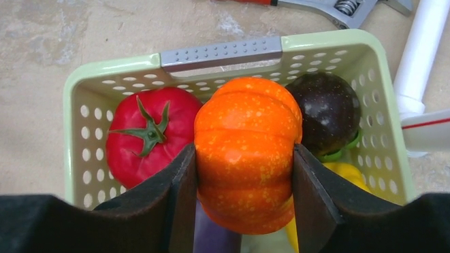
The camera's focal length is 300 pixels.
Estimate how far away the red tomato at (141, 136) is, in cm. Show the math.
Actual size ≈ 7.3 cm
Endpoints: (109, 167), (187, 92)
Size in the image = √((187 − 109)² + (167 − 92)²) = 108 px
Depth = focal length × actual size ÷ size in the image = 300 × 7.3 ÷ 108 = 20.3 cm
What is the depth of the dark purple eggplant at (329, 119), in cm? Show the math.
Actual size ≈ 6.1 cm
Endpoints: (316, 72), (338, 152)
Size in the image = √((338 − 316)² + (152 − 72)²) = 83 px
Depth = focal length × actual size ÷ size in the image = 300 × 6.1 ÷ 83 = 22.0 cm
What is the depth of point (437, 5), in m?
0.253
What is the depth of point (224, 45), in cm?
19.6
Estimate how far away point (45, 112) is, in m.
0.270
